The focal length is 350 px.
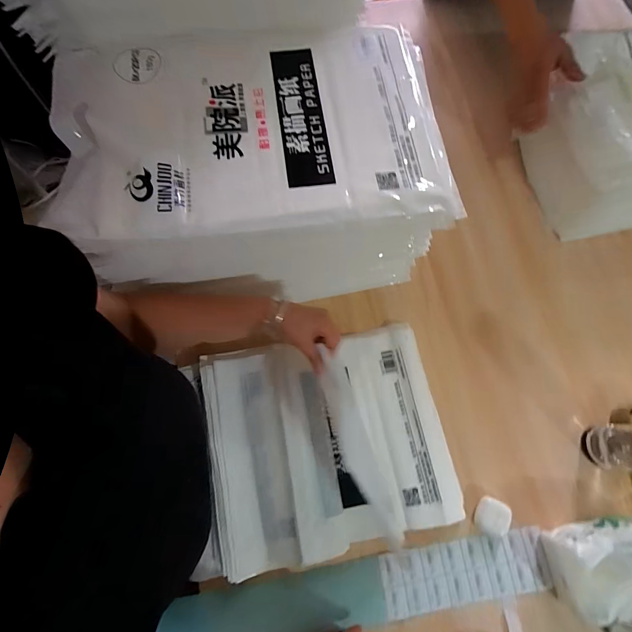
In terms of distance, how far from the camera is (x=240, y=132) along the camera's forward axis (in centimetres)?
40.8

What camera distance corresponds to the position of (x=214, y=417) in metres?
0.532

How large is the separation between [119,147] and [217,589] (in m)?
0.596

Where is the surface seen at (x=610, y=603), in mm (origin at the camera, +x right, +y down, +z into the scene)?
(375, 367, 453)

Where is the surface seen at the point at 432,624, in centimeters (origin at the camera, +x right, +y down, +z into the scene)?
(17.0, 44.9, 51.7)

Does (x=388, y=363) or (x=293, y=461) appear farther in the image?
(x=388, y=363)

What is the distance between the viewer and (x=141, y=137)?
1.302 feet

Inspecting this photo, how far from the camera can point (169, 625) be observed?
474 mm

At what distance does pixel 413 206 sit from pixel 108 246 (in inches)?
13.04

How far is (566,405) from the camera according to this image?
1.937 ft

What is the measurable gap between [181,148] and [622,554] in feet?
2.482

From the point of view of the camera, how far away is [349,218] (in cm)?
38.2

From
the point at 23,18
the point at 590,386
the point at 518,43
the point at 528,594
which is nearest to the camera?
the point at 23,18

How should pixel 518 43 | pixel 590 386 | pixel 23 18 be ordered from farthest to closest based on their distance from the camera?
1. pixel 518 43
2. pixel 590 386
3. pixel 23 18

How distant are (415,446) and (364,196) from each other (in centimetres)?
38.7

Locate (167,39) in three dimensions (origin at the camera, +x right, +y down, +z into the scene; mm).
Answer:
(-192, -358, 460)

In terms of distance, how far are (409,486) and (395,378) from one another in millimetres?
162

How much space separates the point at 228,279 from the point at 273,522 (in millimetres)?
347

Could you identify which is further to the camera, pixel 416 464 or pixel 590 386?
pixel 590 386

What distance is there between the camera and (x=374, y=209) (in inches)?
15.09

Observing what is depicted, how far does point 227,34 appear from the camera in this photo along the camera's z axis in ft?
1.514

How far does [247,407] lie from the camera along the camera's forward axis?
1.765 feet
